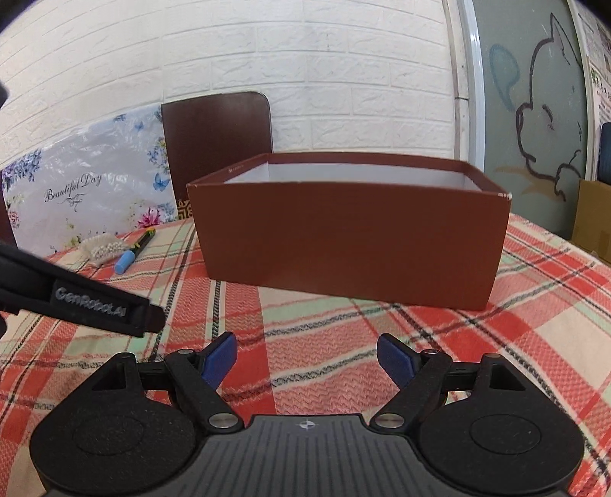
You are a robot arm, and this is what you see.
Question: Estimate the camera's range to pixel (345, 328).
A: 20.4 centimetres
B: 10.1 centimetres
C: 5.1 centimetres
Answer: A

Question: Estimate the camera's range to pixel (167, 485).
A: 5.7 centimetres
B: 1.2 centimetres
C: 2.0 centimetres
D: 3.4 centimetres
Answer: D

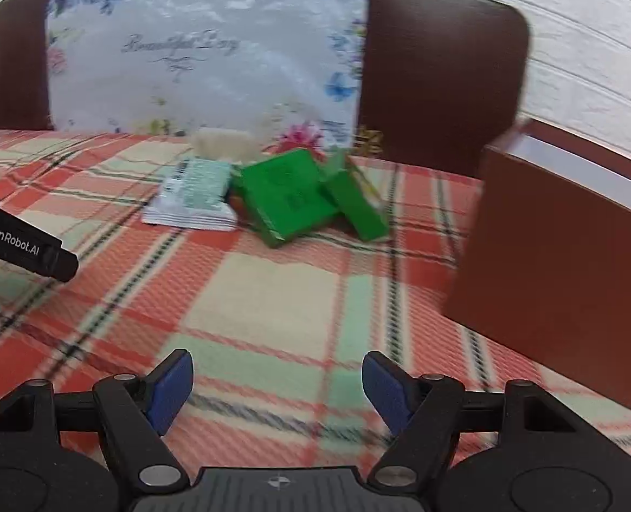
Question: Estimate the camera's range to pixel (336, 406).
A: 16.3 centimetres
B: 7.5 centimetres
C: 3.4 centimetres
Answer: A

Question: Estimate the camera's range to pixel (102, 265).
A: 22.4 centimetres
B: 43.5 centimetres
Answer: A

